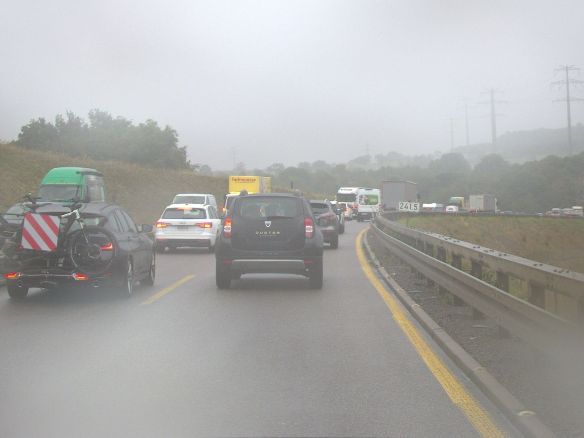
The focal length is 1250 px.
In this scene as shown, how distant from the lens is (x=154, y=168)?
676 inches

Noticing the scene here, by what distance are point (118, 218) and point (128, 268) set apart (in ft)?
2.31

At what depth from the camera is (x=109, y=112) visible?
17142 millimetres

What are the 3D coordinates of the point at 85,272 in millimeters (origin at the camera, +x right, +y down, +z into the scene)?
(-2801, 725, 16999)

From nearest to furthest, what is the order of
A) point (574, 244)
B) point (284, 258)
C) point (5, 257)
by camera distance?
point (574, 244) < point (5, 257) < point (284, 258)

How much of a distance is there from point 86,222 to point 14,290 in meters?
1.33

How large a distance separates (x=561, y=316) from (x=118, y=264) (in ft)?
36.9

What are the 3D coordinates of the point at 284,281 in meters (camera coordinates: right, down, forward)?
(-0.11, 0.99, 20.10)

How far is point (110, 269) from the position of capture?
1743cm

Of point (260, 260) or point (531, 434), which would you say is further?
point (260, 260)

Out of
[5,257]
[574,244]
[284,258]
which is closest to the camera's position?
[574,244]

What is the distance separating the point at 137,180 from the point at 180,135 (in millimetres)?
857

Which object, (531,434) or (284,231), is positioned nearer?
(531,434)

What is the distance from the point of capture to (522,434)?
677cm

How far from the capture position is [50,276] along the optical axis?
55.7 feet

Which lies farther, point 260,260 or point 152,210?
point 260,260

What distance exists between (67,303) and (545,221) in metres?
11.3

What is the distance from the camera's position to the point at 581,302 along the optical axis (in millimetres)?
6731

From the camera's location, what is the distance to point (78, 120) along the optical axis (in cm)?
1700

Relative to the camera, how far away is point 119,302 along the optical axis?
1727cm

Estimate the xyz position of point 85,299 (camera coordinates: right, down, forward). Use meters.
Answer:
(-2.87, 1.11, 17.40)

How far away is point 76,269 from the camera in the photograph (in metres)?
17.1

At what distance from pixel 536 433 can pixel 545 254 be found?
95cm
